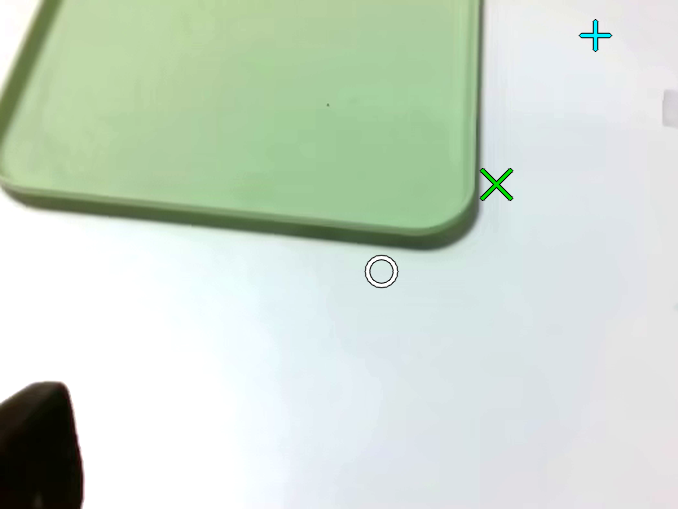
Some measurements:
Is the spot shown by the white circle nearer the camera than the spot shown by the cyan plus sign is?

Yes

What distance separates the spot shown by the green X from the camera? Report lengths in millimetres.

About 385 mm

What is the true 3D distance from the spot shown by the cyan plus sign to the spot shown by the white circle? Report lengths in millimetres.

About 232 mm

